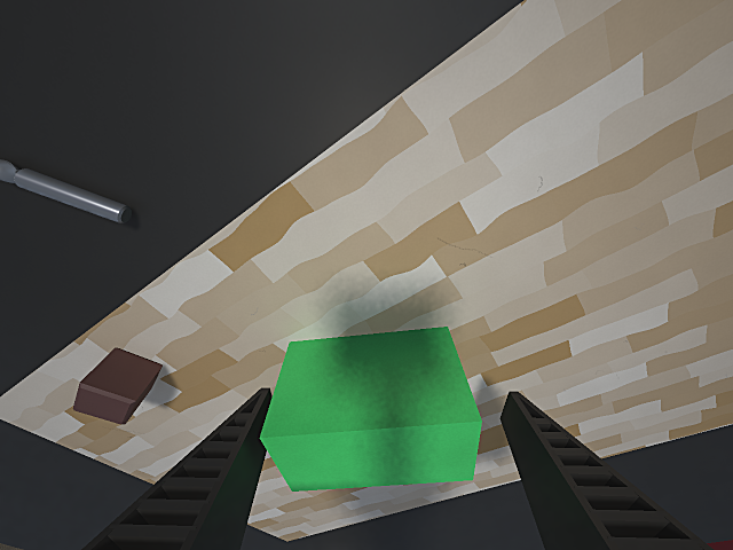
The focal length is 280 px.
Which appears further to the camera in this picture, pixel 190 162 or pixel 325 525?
pixel 325 525

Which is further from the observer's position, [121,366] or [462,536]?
[462,536]

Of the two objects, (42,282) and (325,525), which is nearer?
(42,282)

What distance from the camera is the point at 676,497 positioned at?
22.8 centimetres

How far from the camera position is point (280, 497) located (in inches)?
8.76

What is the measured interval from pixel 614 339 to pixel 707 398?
0.085 metres

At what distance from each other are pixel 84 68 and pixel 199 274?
68mm

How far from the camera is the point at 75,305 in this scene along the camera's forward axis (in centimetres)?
12.2

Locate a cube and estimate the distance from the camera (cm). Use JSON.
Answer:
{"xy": [116, 386], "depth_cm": 12.2}

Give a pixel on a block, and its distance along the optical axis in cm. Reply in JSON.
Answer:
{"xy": [372, 413], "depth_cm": 9.8}

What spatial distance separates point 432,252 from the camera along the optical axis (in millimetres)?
108

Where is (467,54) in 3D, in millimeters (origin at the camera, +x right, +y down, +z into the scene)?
(27, -60, 76)

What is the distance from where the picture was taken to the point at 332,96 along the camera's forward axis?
8.2cm

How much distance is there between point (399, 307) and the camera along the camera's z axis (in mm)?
122

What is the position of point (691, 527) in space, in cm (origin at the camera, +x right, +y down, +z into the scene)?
(30.1, 23.4, 26.2)

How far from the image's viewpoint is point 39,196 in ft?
0.320

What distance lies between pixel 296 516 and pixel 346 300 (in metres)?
0.236

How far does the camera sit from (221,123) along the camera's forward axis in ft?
0.282

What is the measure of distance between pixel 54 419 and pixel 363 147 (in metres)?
0.233
